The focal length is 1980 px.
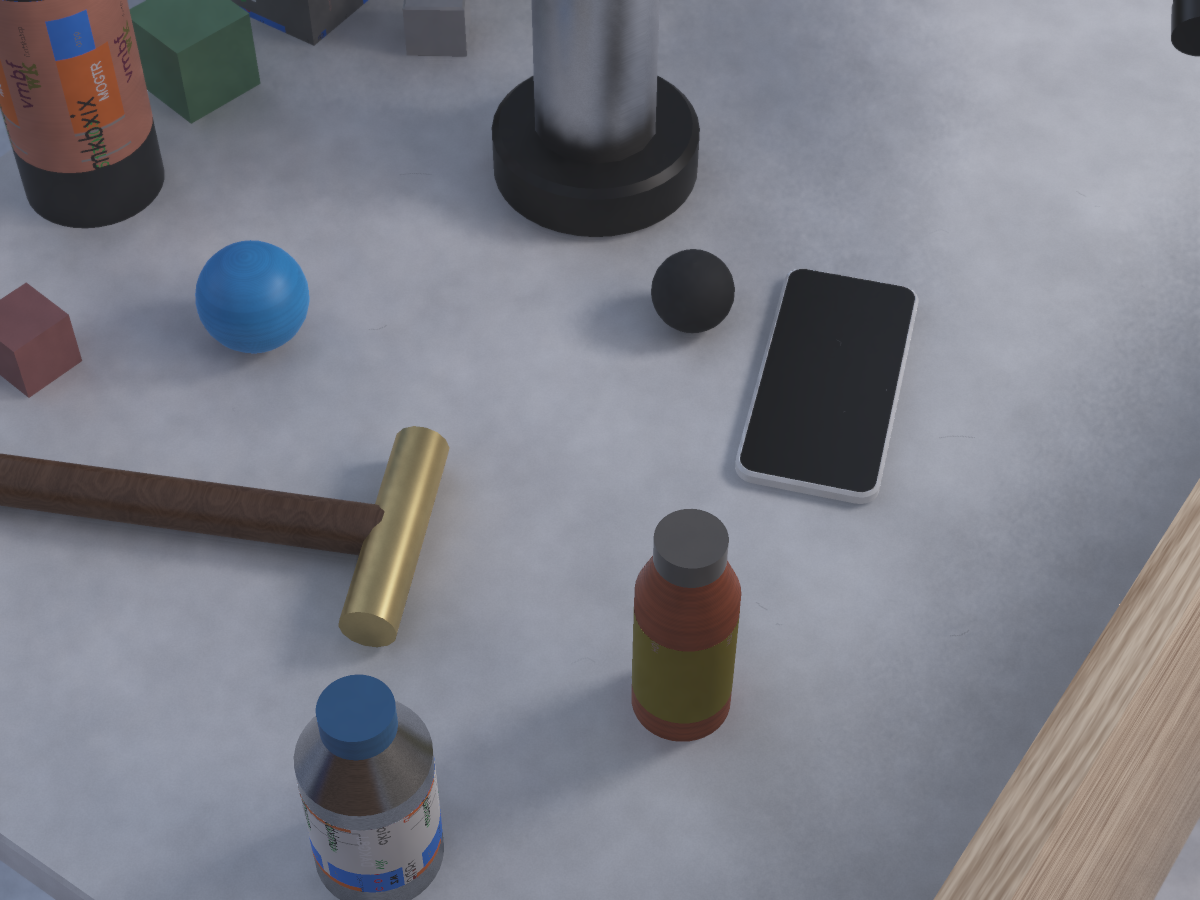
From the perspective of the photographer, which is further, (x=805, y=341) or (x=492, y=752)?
(x=805, y=341)

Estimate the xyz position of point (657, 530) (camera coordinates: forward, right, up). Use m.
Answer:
(0.790, 0.023, -0.032)

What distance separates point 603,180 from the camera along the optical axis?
1044mm

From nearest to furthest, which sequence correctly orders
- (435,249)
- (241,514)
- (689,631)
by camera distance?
(689,631), (241,514), (435,249)

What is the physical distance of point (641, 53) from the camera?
1008 mm

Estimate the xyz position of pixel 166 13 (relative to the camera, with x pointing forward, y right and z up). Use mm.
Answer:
(1109, -243, 245)

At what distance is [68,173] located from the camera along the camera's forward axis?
3.409 feet

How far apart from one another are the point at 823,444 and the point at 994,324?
131 millimetres

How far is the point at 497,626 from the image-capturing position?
2.960 ft

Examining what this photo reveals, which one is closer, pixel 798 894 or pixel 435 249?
pixel 798 894

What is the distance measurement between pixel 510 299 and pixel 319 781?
1.161 feet

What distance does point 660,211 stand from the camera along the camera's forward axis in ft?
3.487

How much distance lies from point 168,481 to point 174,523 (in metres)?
0.020

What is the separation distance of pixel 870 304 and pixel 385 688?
0.389 metres

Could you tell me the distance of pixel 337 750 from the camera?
74.2 centimetres

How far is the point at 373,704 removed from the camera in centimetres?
74.6

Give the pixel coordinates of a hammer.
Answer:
[266, 517]

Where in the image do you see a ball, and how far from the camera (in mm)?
(693, 291), 989 mm

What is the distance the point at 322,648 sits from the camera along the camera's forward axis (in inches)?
35.21
